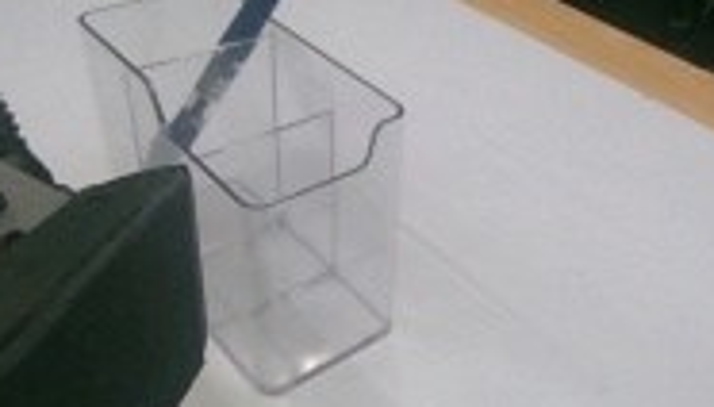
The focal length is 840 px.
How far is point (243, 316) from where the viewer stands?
29.3 centimetres

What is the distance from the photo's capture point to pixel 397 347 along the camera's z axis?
331mm

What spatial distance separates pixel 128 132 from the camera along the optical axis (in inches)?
12.68

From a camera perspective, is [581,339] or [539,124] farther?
[539,124]

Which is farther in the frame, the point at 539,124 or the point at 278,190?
the point at 539,124

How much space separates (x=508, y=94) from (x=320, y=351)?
23.2 centimetres

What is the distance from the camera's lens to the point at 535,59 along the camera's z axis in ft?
1.722

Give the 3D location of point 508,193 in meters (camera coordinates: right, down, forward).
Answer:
(0.076, -0.005, 0.410)

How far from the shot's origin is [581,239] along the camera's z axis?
0.383 metres

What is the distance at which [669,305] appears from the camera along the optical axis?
0.347 m

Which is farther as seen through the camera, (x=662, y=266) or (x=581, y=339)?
(x=662, y=266)

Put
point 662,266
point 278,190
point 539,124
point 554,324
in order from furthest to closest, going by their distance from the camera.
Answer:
point 539,124, point 662,266, point 554,324, point 278,190

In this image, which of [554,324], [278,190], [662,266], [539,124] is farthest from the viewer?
[539,124]

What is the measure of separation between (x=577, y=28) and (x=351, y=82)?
1.216 feet

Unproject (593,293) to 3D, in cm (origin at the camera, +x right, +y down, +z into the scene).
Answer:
(10.2, 3.9, 35.3)

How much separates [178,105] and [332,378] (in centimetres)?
11.7

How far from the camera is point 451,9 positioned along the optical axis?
0.584 m

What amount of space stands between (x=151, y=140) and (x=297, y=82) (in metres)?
0.060

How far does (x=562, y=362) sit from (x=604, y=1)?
1.552m

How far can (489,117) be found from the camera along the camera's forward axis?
1.533 feet

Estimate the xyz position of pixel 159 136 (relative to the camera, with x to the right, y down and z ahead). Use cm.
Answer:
(-6.5, -2.3, 29.1)

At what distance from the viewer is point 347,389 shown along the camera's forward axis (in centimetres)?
31.4

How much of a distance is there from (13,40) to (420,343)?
343 millimetres
